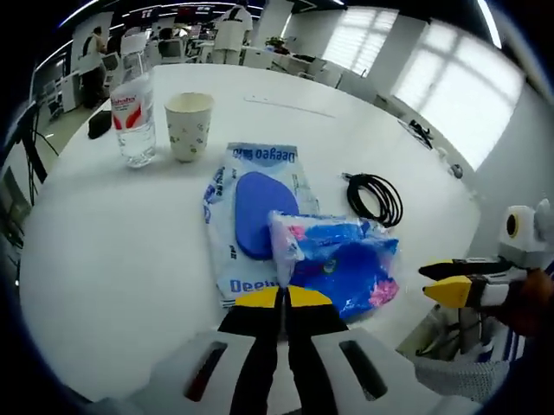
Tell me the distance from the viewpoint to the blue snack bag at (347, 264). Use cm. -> Close to 15.5 cm.
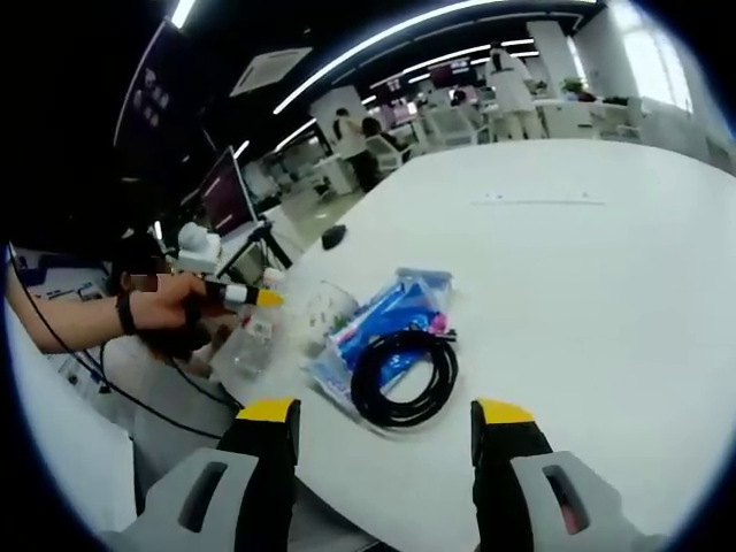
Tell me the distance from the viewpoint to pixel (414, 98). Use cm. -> Close to 270.6 cm.
